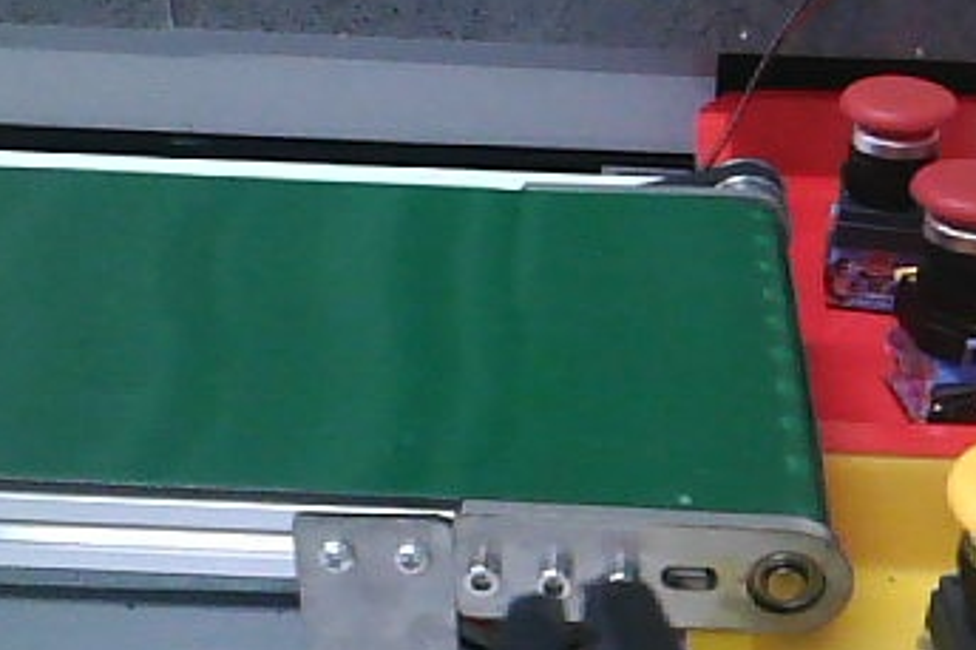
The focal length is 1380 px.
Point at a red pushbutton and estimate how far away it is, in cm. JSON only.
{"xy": [892, 106], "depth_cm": 45.1}
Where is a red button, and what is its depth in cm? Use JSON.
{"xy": [971, 194], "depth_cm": 39.3}
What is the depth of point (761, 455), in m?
0.304
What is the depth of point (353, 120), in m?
0.610
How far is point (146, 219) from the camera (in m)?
0.401
